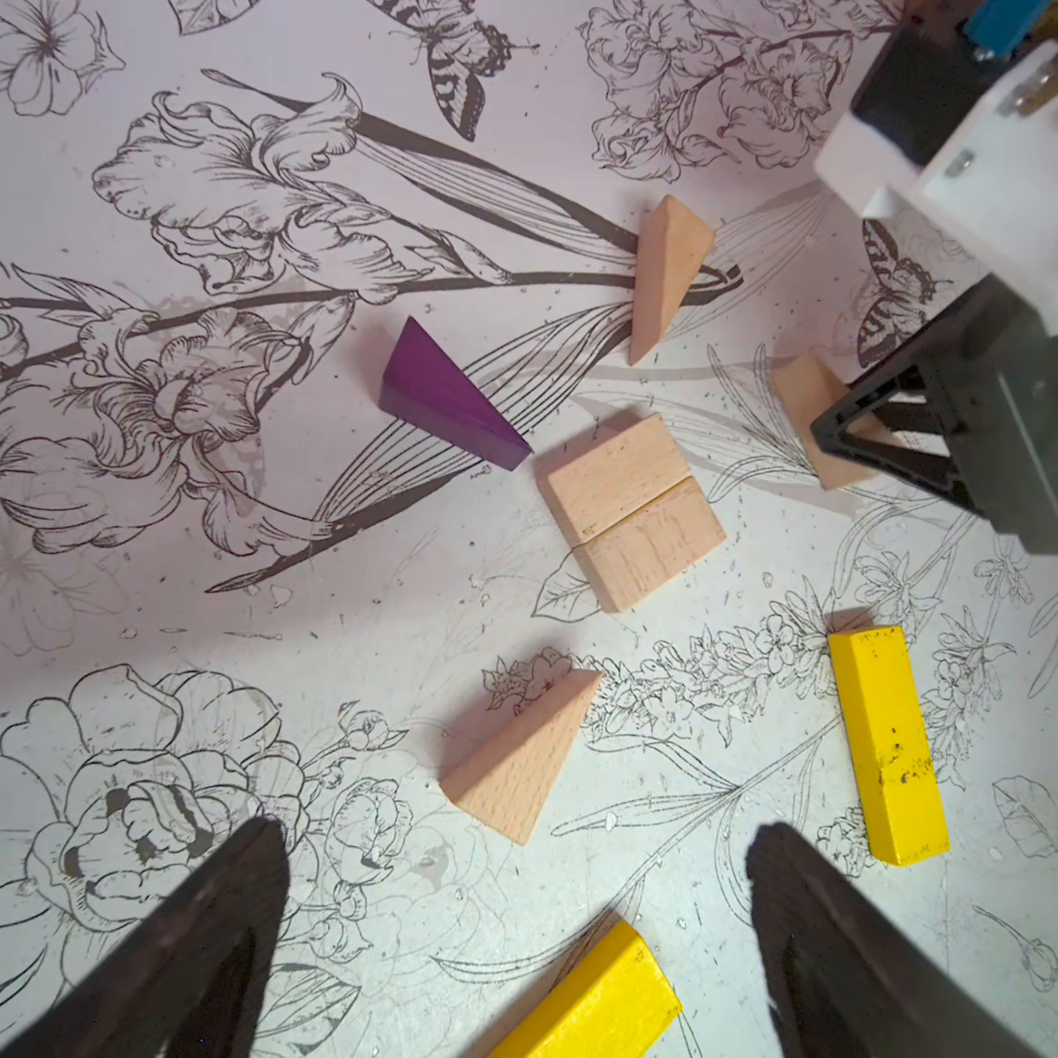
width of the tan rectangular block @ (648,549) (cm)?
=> About 3.0 cm, judging by the image.
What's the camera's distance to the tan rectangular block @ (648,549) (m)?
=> Depth: 0.241 m.
